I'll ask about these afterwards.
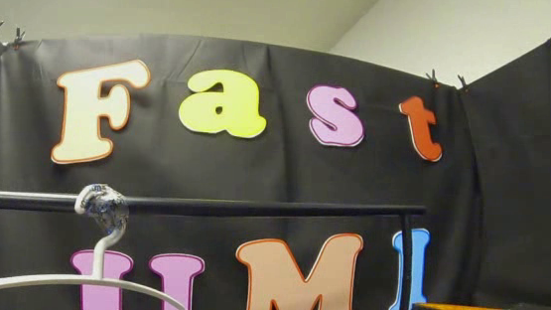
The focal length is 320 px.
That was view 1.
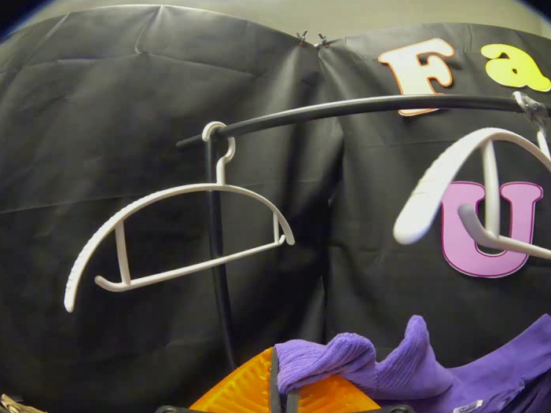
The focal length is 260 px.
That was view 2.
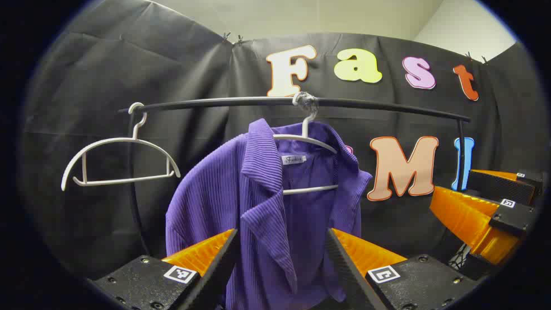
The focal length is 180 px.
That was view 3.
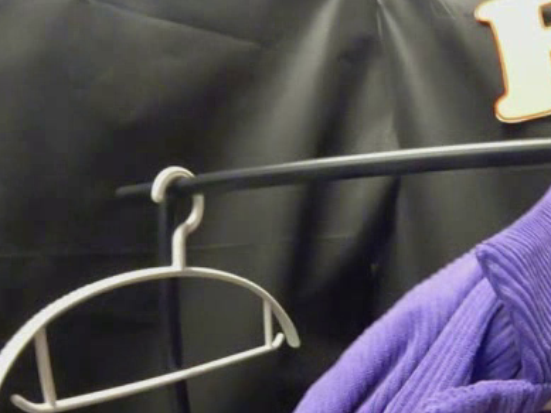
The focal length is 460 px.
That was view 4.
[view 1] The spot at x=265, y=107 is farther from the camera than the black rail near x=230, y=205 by 21.7 inches.
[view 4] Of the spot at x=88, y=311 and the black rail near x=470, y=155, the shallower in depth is the black rail near x=470, y=155.
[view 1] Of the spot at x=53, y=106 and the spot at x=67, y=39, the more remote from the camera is the spot at x=67, y=39.
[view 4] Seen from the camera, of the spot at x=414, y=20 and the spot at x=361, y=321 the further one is the spot at x=414, y=20.
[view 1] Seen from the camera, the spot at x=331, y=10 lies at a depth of 79.1 inches.
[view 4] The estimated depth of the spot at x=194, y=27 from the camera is 25.9 inches.
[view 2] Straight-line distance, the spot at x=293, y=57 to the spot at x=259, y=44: 6.2 inches.
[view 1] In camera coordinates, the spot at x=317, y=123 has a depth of 33.9 inches.
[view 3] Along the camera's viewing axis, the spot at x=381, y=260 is 3.0 inches out.
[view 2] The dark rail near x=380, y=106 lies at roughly 7.8 inches from the camera.
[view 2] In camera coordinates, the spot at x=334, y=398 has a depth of 2.8 inches.
